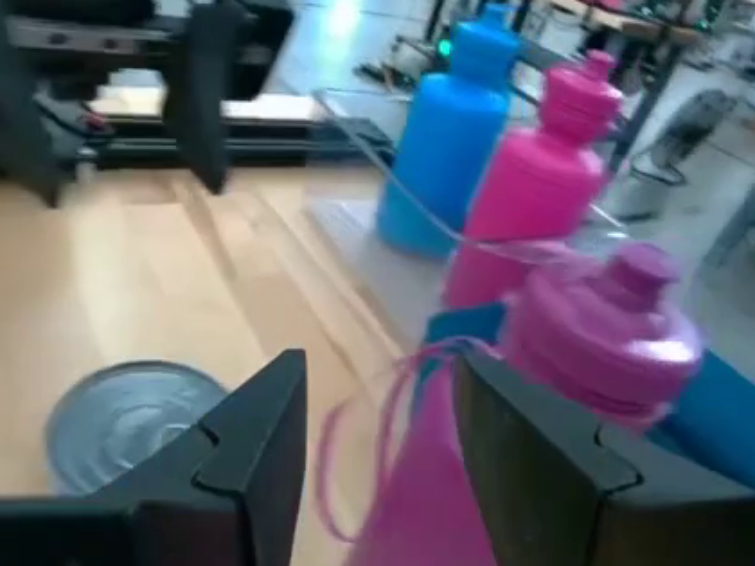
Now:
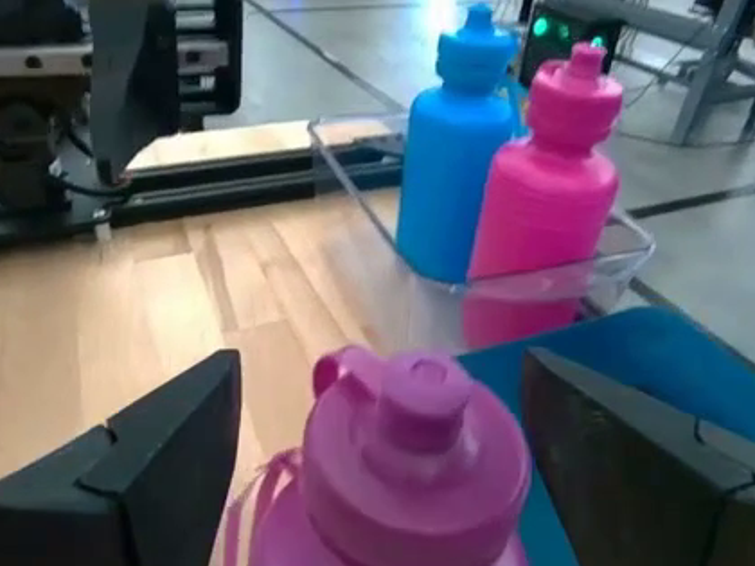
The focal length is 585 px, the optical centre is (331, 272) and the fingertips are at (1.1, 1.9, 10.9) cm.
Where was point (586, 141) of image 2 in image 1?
[589, 134]
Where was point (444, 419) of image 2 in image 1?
[658, 282]
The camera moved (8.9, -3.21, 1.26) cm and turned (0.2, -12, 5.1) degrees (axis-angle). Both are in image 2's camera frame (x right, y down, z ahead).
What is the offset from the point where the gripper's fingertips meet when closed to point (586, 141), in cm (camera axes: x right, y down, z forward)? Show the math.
Same point in image 1: (589, 134)
Lens distortion: small
With the camera's turn undone = (589, 134) rotated by (-0.2, 12, -5.1) degrees = (737, 88)
Shift in x = 737 - 586 = 151 px
Pixels from centre = 737 - 331 = 406 px
Depth = (focal length * move right - pixels from centre * move ahead) / shift = (585 * 8.9 - 406 * 1.26) / 151 = (5206.5 - 511.56) / 151 = 4694.94 / 151 = 31.1 cm
Right of the camera = (x - centre x) * depth / focal length = (586 - 331) * 31.1 / 585 = 13.6 cm
Down from the camera = (y - centre y) * depth / focal length = (141 - 272) * 31.1 / 585 = -7.0 cm
Offset = (right, down, depth) - fingertips = (13.6, -7.0, 31.1) - (1.1, 1.9, 10.9) = (12.5, -8.9, 20.2) cm
Between the fingers? no
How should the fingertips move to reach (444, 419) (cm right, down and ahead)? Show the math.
Same point in image 1: (658, 282)
Lens distortion: small
With the camera's turn undone = (658, 282) rotated by (-0.2, 12, -5.1) degrees = (843, 246)
Shift in x = 843 - 444 = 399 px
Pixels from centre = 843 - 331 = 512 px
Depth = (focal length * move right - pixels from centre * move ahead) / shift = (585 * 8.9 - 512 * 1.26) / 399 = (5206.5 - 645.12) / 399 = 4561.38 / 399 = 11.4 cm
Right of the camera = (x - centre x) * depth / focal length = (444 - 331) * 11.4 / 585 = 2.2 cm
Down from the camera = (y - centre y) * depth / focal length = (419 - 272) * 11.4 / 585 = 2.9 cm
Offset = (right, down, depth) - fingertips = (2.2, 2.9, 11.4) - (1.1, 1.9, 10.9) = (1.1, 1.0, 0.5) cm
Between the fingers? maybe
